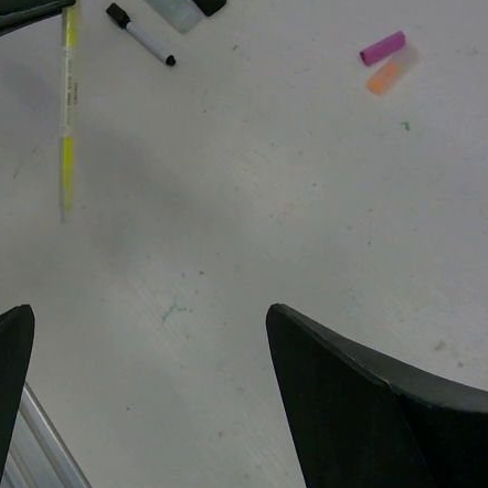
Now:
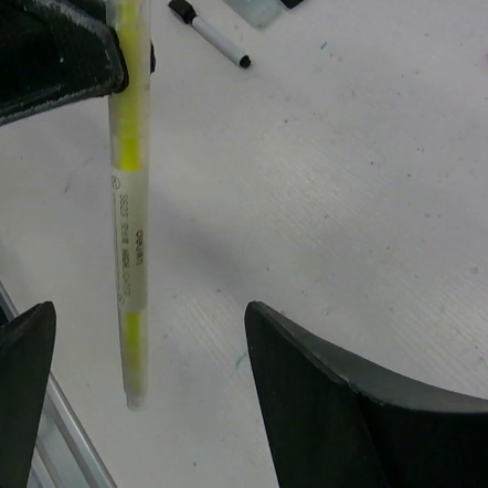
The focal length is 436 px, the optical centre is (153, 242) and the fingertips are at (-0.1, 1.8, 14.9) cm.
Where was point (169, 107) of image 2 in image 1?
[107, 100]
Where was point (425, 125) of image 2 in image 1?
[313, 112]
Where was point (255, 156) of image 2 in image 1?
[179, 140]
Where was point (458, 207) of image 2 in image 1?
[338, 178]
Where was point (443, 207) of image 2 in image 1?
[326, 178]
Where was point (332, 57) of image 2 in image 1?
[242, 57]
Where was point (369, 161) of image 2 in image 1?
[270, 143]
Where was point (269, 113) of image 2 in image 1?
[191, 104]
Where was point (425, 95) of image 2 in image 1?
[313, 88]
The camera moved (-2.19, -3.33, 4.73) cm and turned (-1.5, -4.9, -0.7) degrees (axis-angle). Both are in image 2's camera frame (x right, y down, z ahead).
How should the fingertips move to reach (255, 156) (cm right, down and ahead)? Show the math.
Same point in image 1: (179, 140)
Lens distortion: small
Without the rotation = (179, 140) rotated by (1.5, 4.9, 0.7) degrees = (218, 127)
Shift in x = 218 - 255 = -37 px
Pixels from centre = 218 - 153 = 65 px
Depth = (focal length * move right - pixels from centre * move ahead) / shift = (436 * (-2.19) - 65 * 4.73) / (-37) = (-954.84 - 307.45) / (-37) = -1262.29 / (-37) = 34.1 cm
Right of the camera = (x - centre x) * depth / focal length = (255 - 153) * 34.1 / 436 = 8.0 cm
Down from the camera = (y - centre y) * depth / focal length = (156 - 242) * 34.1 / 436 = -6.7 cm
From the fingertips = (right, down, depth) - fingertips = (8.0, -6.7, 34.1) - (-0.1, 1.8, 14.9) = (8.1, -8.5, 19.2) cm
Between the fingers? no
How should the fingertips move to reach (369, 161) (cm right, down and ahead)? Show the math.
Same point in image 1: (270, 143)
Lens distortion: small
Without the rotation = (270, 143) rotated by (1.5, 4.9, 0.7) degrees = (313, 130)
Shift in x = 313 - 369 = -56 px
Pixels from centre = 313 - 153 = 160 px
Depth = (focal length * move right - pixels from centre * move ahead) / shift = (436 * (-2.19) - 160 * 4.73) / (-56) = (-954.84 - 756.8) / (-56) = -1711.64 / (-56) = 30.6 cm
Right of the camera ≈ 15.4 cm
Down from the camera ≈ -5.7 cm
From the fingertips = (right, down, depth) - fingertips = (15.4, -5.7, 30.6) - (-0.1, 1.8, 14.9) = (15.5, -7.5, 15.7) cm
Between the fingers? no
